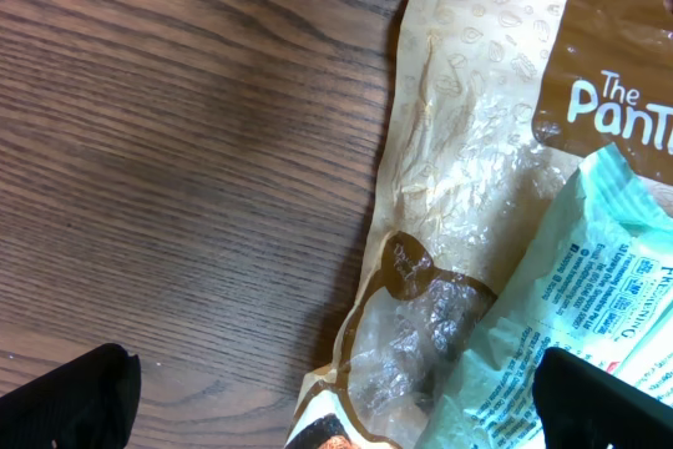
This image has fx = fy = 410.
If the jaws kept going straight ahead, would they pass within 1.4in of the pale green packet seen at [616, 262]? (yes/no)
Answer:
no
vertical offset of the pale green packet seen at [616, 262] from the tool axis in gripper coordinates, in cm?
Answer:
up: 2.5cm
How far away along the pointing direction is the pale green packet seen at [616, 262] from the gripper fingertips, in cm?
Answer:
0.6cm
